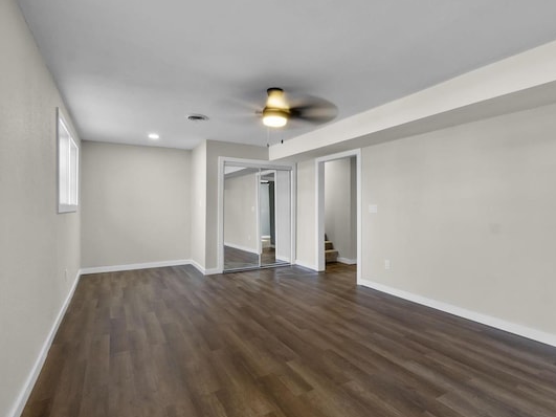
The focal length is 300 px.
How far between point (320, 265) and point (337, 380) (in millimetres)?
3768

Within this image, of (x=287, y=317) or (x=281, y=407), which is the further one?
(x=287, y=317)

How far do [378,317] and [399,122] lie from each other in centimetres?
223

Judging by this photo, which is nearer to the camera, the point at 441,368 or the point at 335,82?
the point at 441,368

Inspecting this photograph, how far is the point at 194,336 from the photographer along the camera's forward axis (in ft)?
9.64

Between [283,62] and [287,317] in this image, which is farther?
[287,317]

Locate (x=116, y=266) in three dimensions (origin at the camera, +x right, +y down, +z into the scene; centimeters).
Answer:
(-307, 112, 597)

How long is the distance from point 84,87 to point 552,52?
13.6 feet

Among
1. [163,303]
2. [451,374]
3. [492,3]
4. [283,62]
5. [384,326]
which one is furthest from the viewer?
[163,303]

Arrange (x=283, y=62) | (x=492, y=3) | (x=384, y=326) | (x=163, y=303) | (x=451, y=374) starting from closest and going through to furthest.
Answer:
(x=492, y=3), (x=451, y=374), (x=283, y=62), (x=384, y=326), (x=163, y=303)

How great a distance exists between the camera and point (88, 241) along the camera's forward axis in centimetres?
575

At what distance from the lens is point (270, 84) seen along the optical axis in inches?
118

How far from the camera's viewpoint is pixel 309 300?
4.02 meters

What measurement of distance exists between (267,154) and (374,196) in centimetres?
253

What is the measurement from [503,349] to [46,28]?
434 cm

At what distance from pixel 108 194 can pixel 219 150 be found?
2.28m

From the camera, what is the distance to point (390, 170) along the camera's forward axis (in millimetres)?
4310

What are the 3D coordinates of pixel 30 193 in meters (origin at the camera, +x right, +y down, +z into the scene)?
(-1.70, -0.10, 2.19)

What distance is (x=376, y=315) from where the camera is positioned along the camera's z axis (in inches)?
134

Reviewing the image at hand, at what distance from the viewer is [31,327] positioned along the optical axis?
2215mm

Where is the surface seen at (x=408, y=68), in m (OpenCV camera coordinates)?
(1.17, -1.24, 2.66)

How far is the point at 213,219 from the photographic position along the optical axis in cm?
559

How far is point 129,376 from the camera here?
227cm
